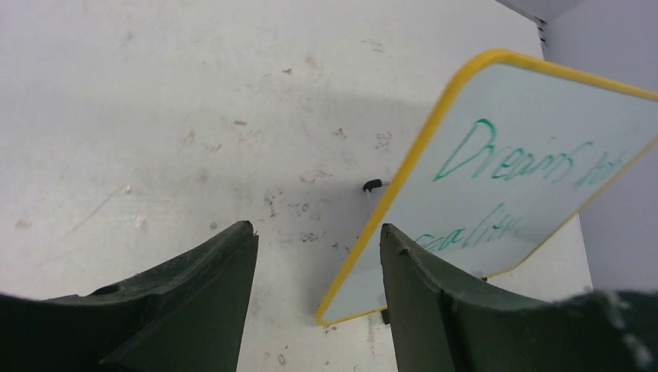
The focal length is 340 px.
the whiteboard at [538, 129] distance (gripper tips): 7 in
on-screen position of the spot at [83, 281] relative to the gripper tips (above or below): below
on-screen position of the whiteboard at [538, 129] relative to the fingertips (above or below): above
